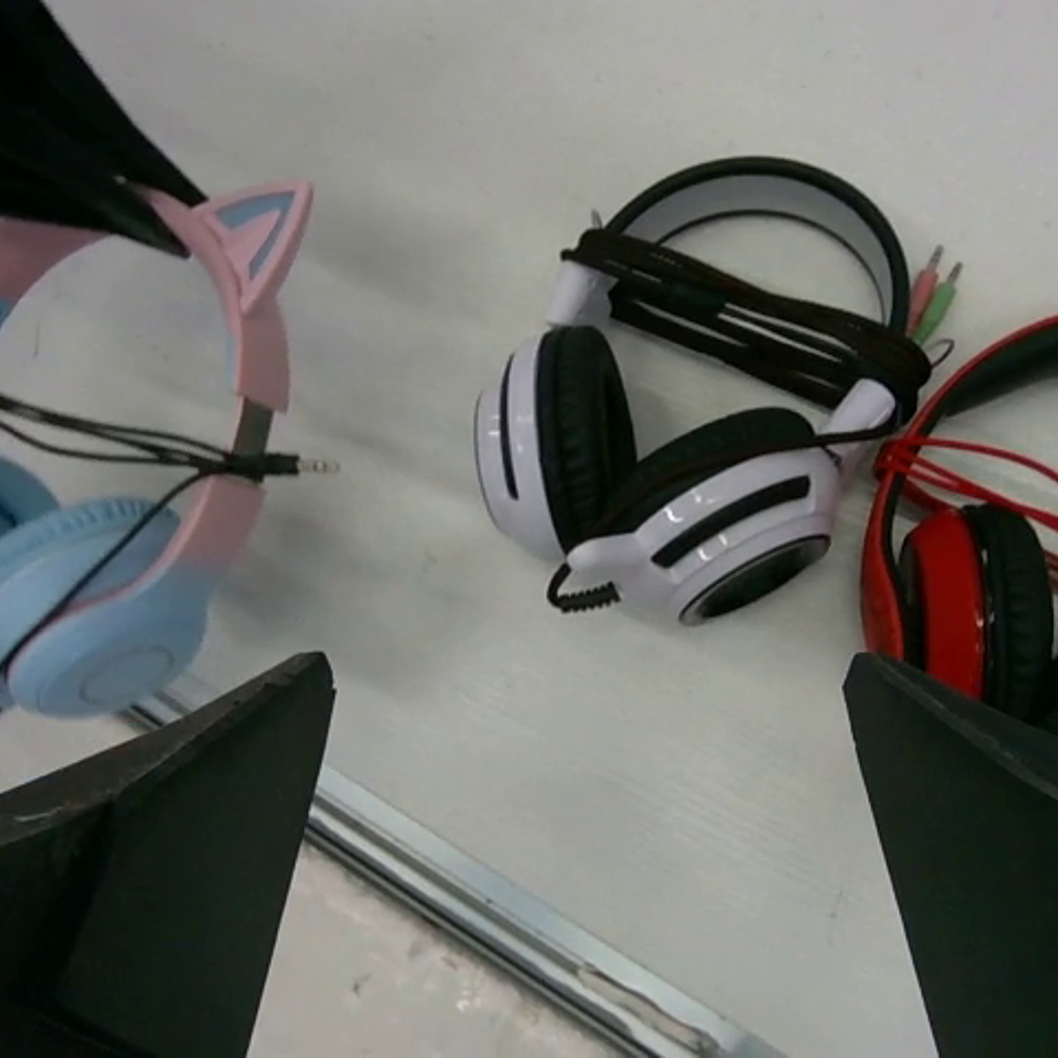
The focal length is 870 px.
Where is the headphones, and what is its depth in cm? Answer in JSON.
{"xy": [702, 527], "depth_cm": 30.0}
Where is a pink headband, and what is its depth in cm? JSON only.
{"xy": [245, 236], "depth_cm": 31.2}
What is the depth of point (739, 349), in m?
0.39
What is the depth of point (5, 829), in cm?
7.6
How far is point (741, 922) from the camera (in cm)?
37.1
